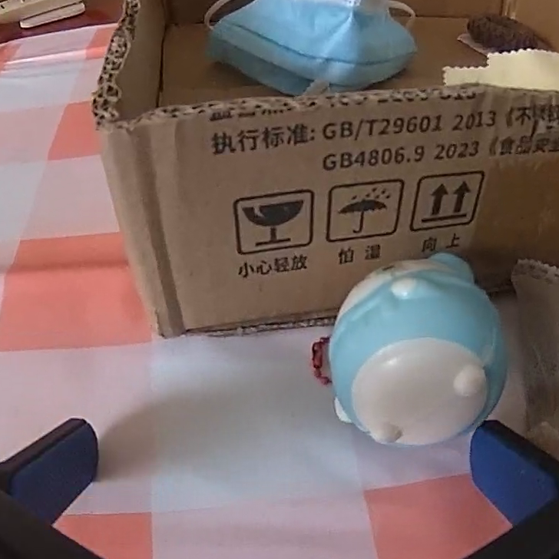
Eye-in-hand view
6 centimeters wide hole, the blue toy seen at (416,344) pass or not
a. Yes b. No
a.
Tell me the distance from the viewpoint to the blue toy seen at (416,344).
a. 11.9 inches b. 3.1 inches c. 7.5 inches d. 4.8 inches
d.
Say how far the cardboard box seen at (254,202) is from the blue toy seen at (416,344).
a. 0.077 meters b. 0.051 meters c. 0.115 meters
b.
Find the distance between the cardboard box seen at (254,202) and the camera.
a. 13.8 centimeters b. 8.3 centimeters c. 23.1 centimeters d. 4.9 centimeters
a.
